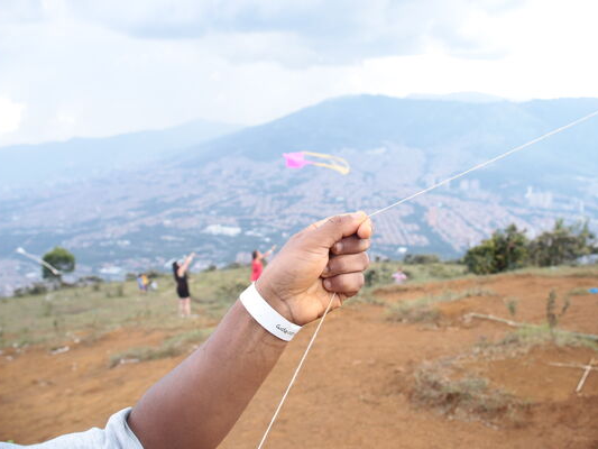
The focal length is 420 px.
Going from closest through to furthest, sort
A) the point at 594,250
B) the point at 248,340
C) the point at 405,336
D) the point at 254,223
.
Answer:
the point at 248,340, the point at 405,336, the point at 594,250, the point at 254,223

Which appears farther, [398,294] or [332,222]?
[398,294]

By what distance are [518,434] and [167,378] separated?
3.60 metres

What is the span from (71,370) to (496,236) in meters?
13.7

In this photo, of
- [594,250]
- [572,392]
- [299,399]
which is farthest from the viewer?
[594,250]

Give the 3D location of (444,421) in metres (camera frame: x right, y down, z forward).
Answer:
(1.49, 2.01, 4.23)

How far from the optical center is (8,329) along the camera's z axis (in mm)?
13246

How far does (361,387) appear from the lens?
5316 mm

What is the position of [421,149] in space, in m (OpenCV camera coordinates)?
(10.65, -6.49, 36.09)

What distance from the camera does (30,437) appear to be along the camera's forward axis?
538 centimetres

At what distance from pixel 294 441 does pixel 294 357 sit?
100 inches

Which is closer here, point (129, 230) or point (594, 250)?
point (594, 250)

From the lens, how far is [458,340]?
6.52 m

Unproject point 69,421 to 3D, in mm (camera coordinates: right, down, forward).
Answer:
(-3073, 2633, 5588)

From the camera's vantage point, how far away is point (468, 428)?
4039mm

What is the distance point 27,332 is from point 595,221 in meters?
19.0

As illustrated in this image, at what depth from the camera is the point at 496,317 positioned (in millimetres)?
7419

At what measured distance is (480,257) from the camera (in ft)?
48.8

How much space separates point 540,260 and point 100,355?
50.8 ft

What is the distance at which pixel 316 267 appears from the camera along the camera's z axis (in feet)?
5.17

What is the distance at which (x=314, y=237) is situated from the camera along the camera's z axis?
156 centimetres

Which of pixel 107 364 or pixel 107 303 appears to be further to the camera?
pixel 107 303

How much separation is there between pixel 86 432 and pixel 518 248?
15375mm
